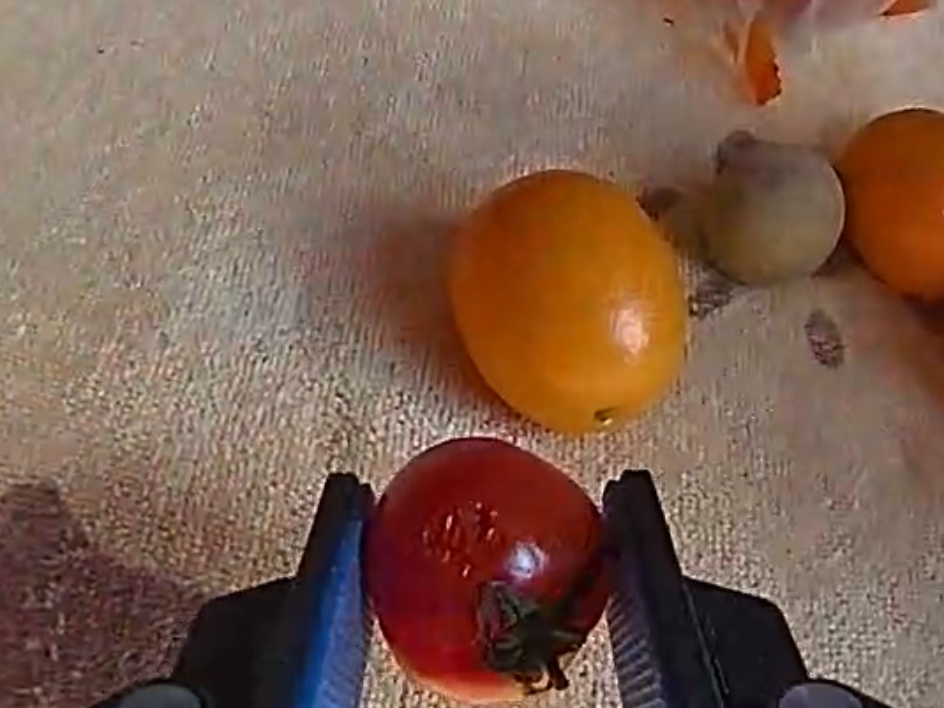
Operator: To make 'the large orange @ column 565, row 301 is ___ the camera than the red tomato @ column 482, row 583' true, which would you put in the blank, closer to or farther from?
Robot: farther from
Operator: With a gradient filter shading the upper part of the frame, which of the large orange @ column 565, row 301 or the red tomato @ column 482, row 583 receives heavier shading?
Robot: the large orange
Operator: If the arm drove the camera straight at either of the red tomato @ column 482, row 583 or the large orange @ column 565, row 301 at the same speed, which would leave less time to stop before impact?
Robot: the red tomato
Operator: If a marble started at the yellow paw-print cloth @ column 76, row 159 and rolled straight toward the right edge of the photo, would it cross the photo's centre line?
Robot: yes
